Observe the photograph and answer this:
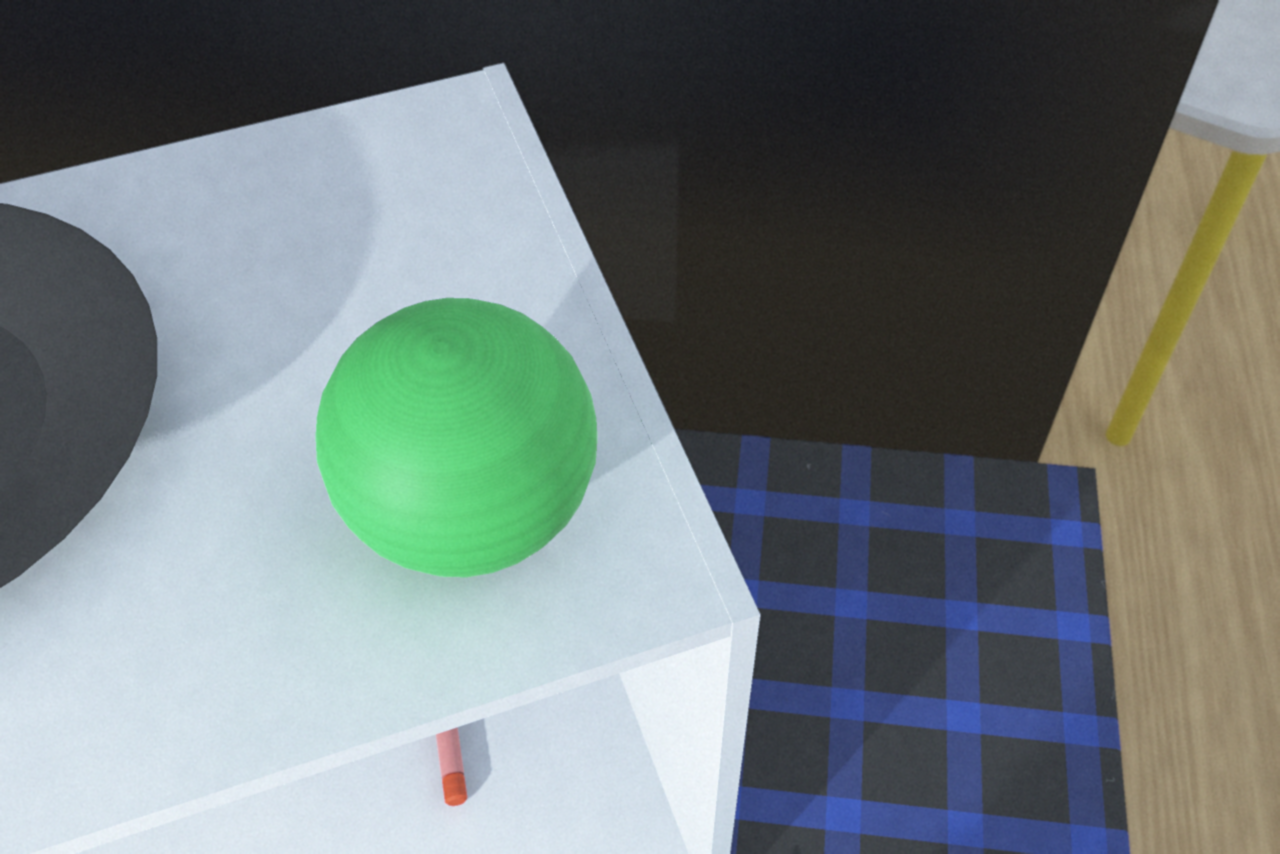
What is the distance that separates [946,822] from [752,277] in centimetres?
29.8

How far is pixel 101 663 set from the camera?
32.9cm

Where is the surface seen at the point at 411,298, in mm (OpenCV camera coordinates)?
(-67, -37, 398)

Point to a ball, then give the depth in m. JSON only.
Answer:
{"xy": [456, 437], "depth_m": 0.294}

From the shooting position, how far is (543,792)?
533 mm

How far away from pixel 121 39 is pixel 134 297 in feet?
1.02

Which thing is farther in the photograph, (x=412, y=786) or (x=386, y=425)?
(x=412, y=786)

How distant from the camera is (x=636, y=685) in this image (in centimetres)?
52.5

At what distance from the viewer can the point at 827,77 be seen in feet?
1.97

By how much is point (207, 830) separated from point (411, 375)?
0.31 m

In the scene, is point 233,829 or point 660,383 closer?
point 233,829

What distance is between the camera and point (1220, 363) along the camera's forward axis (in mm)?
1596

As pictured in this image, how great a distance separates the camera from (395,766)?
1.772 ft

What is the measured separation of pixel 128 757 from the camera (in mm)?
315

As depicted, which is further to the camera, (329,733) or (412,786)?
(412,786)

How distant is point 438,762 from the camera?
21.30 inches

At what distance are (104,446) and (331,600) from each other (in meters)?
0.07

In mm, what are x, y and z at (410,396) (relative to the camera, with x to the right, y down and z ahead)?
(-50, -7, 296)
